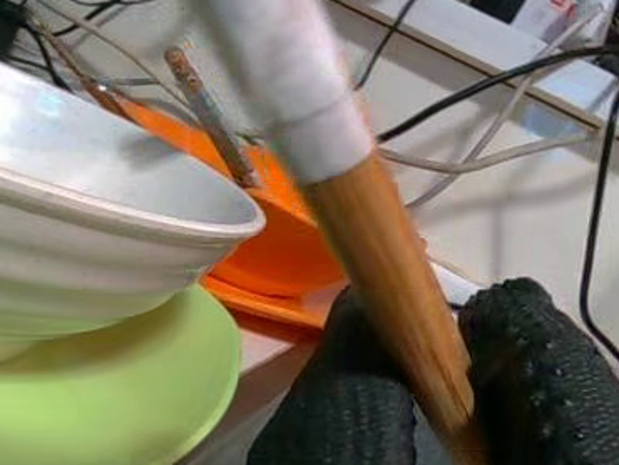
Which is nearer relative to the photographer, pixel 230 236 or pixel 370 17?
pixel 230 236

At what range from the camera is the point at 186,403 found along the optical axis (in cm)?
20.7

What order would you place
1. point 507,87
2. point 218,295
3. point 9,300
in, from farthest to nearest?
point 507,87, point 218,295, point 9,300

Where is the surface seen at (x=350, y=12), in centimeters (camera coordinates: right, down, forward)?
(3.7, -19.4, 59.7)

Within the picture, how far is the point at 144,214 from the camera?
0.494 feet

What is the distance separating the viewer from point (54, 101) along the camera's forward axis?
0.28m

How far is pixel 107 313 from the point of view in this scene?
17.4 centimetres

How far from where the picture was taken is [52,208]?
137mm

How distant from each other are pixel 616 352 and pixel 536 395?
1.619 feet

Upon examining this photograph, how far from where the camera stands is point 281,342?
1.093 ft

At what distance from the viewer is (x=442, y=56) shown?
0.57 m

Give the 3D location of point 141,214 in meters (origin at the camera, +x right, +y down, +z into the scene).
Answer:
(-0.036, -0.004, 0.149)

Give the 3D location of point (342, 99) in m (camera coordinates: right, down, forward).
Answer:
(0.003, -0.012, 0.061)

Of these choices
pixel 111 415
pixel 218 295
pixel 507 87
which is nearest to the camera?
pixel 111 415

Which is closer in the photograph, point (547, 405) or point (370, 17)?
point (547, 405)

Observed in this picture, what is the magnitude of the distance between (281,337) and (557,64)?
0.34m

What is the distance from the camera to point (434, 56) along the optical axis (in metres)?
0.57

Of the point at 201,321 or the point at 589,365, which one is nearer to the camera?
the point at 589,365

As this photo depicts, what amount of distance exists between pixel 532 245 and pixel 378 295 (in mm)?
533

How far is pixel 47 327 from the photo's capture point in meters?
0.17

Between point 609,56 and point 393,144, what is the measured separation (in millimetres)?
195

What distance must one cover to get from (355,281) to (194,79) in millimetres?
195

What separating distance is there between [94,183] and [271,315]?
10.7 centimetres
